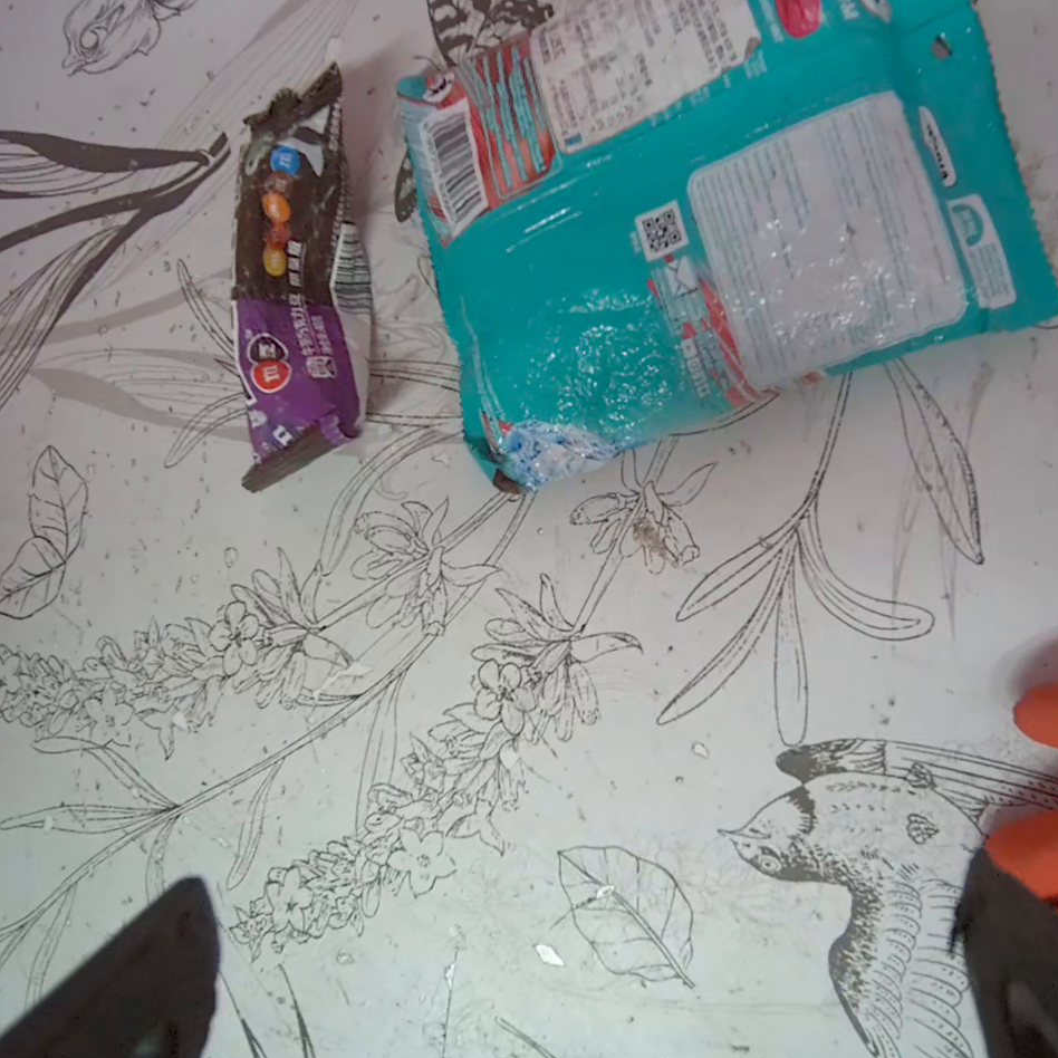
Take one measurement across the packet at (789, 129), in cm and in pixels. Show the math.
Actual size ~ 16.5 cm
Endpoints: (429, 248), (990, 64)
Size in the image = sqrt((990 - 429)**2 + (248 - 64)**2) = 590 px
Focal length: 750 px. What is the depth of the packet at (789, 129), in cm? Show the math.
Distance = focal length * actual size / size in the image = 750 * 16.5 / 590 = 21.0 cm
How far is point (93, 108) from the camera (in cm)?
29.8
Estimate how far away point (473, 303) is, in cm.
23.0
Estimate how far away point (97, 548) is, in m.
0.284
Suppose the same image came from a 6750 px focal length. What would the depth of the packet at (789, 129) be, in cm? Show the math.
Distance = focal length * actual size / size in the image = 6750 * 16.5 / 590 = 188.8 cm
